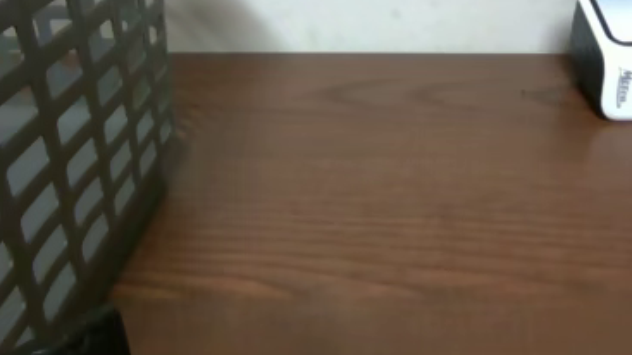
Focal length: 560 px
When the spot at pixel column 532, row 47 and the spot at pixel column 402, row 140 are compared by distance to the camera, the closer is the spot at pixel column 402, row 140.
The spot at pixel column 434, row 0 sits 56.9 cm from the camera.
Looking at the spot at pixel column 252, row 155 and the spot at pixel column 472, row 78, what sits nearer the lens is the spot at pixel column 252, row 155.
